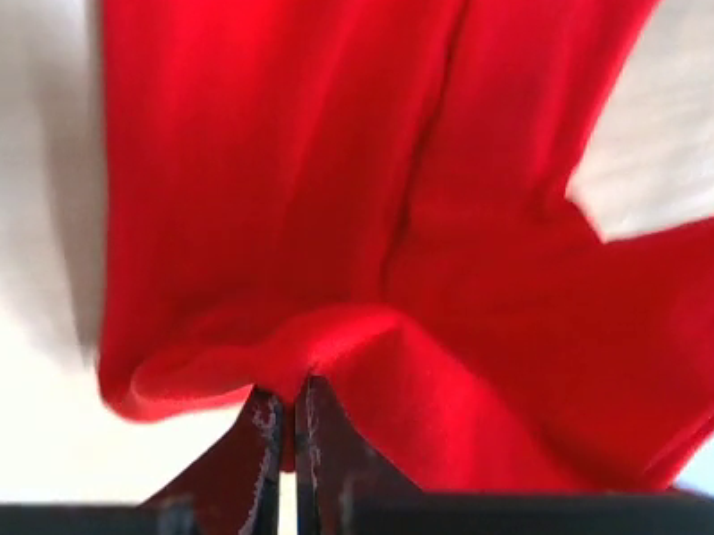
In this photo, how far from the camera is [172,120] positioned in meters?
0.19

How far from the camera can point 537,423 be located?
0.24m

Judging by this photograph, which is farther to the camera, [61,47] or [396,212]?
[396,212]

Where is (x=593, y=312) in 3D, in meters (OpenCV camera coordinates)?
(0.079, 0.015, 0.241)

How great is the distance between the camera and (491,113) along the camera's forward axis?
26.8 cm

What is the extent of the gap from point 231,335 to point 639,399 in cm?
13.2

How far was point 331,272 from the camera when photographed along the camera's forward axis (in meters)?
0.26

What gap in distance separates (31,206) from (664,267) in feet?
0.64

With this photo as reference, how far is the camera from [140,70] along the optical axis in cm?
18.1

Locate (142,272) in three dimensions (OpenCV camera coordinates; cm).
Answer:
(-6.6, 0.2, 21.3)

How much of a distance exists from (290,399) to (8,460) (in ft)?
0.52

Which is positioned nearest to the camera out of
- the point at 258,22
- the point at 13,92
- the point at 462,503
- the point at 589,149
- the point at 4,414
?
the point at 462,503

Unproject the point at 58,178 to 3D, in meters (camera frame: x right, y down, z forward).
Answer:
(-0.081, -0.024, 0.186)

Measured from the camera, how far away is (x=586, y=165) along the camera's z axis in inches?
13.78

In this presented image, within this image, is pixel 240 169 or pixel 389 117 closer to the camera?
pixel 240 169

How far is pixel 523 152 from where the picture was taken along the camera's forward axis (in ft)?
0.92

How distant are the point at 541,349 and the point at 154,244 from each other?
0.13 metres

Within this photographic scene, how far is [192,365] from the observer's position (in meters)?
0.20

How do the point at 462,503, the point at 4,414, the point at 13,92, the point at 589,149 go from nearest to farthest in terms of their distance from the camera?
1. the point at 462,503
2. the point at 13,92
3. the point at 4,414
4. the point at 589,149

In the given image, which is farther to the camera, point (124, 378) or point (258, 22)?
point (124, 378)

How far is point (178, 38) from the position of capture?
18.3 cm

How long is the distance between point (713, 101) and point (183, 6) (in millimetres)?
321

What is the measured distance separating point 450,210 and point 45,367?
0.15 metres
